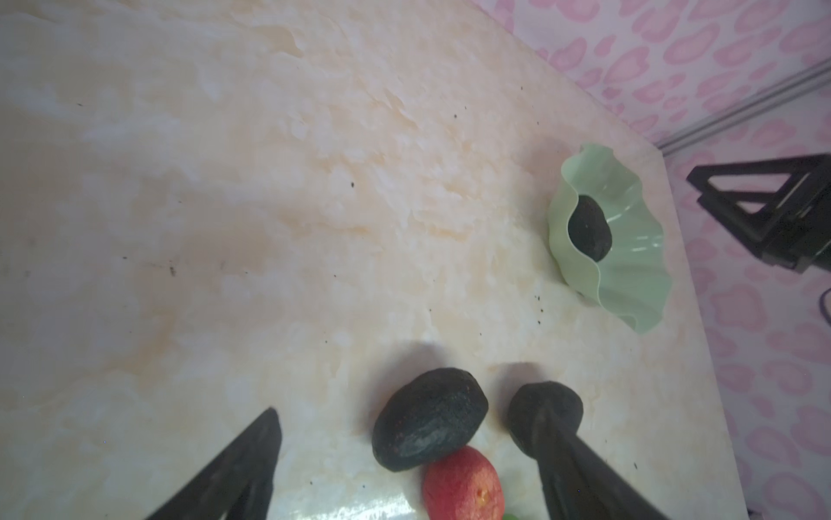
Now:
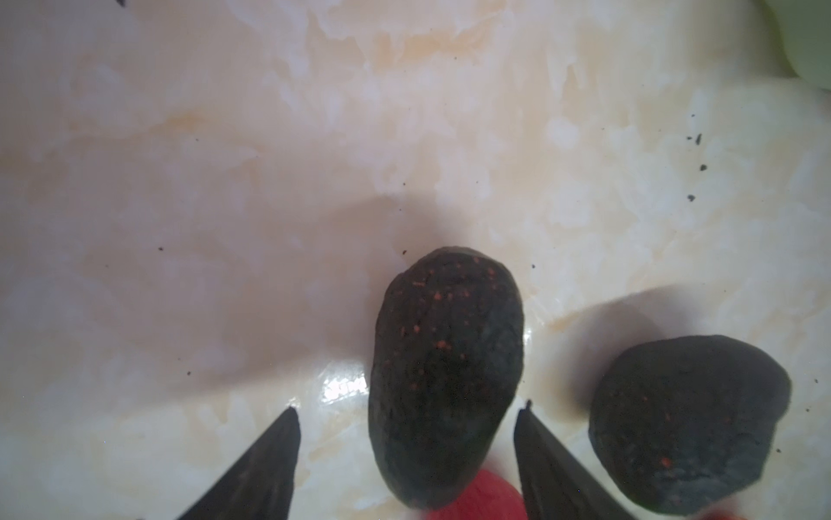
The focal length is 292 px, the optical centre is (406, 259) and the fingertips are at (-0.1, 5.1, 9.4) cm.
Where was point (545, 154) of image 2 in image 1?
[484, 286]
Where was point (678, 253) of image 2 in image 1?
[537, 347]
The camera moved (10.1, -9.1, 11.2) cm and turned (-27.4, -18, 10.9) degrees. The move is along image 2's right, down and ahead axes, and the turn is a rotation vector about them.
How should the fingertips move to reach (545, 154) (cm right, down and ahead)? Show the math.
In image 1: (484, 286)
Lens distortion: small
Corrected for the turn = (484, 286) rotated by (27.4, 18, -10.9) degrees = (600, 101)
Disparity in x = 600 − 545 = 55 px
Pixels from centre = 600 − 406 = 194 px
Depth = (focal length × move right − pixels from centre × move ahead) / disparity = (292 × 10.1 − 194 × 11.2) / 55 = (2949.2 − 2172.8) / 55 = 776.4 / 55 = 14.1 cm
Right of the camera ≈ 6.8 cm
Down from the camera ≈ -4.8 cm
From the fingertips = (right, down, depth) − fingertips = (6.8, -4.8, 14.1) − (-0.1, 5.1, 9.4) = (6.9, -9.9, 4.7) cm
Is that point where the fingertips would close? no
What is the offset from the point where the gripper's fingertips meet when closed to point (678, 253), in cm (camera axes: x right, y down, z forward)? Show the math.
In image 1: (537, 347)
Lens distortion: small, but non-square pixels can throw off triangulation
Depth by eye ≈ 15.5 cm
Right of the camera ≈ 14.6 cm
Down from the camera ≈ -0.3 cm
From the fingertips = (right, down, depth) − fingertips = (14.6, -0.3, 15.5) − (-0.1, 5.1, 9.4) = (14.7, -5.4, 6.1) cm
Is that point where the fingertips would close? no
